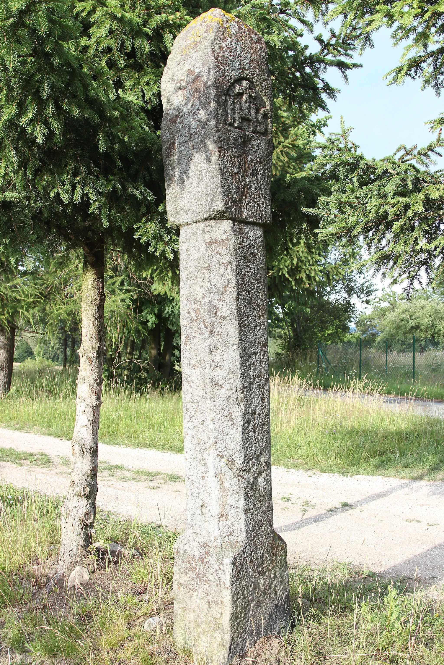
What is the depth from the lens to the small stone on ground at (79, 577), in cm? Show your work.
Opposite edges: (68, 577), (89, 577)
Actual size parallel to the image plane ≈ 13.9 cm
Size in the image = 89 − 68 = 21 px
Focal length ≈ 520 px
Depth = focal length × actual size ÷ size in the image = 520 × 13.9 ÷ 21 = 344.2 cm
